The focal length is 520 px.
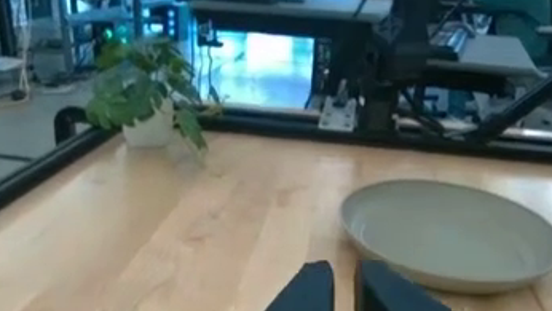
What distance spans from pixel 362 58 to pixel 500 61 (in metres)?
0.49

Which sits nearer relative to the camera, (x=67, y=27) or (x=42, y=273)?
(x=42, y=273)

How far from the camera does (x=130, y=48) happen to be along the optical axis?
65.6 centimetres

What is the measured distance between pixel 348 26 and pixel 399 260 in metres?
0.75

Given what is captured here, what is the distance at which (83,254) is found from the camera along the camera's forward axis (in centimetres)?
42.1

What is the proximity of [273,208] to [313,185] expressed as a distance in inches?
2.95

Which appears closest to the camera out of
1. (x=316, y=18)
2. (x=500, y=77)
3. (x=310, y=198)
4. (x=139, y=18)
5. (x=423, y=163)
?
(x=310, y=198)

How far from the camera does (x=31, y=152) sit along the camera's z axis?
2498 millimetres

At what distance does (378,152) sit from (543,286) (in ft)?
1.03

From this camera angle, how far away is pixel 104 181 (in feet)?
1.84

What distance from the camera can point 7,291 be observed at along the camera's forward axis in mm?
371

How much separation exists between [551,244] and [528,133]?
38.2cm

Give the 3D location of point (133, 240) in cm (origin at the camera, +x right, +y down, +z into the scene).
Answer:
(-12.3, 7.3, 44.7)

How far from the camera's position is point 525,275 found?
382 mm

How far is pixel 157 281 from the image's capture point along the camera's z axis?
0.39m

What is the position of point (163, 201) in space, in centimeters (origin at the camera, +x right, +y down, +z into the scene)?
(-11.3, 4.7, 52.1)

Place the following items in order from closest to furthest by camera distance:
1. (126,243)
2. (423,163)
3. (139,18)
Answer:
1. (126,243)
2. (423,163)
3. (139,18)

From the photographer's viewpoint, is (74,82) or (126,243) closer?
(126,243)

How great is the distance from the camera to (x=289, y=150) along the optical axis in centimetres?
68.0

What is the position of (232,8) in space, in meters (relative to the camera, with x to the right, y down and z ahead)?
(-0.095, -0.321, 1.152)

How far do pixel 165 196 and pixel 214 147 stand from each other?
162 millimetres

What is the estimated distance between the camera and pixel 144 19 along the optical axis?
403.4 centimetres

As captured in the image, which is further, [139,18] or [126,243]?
[139,18]
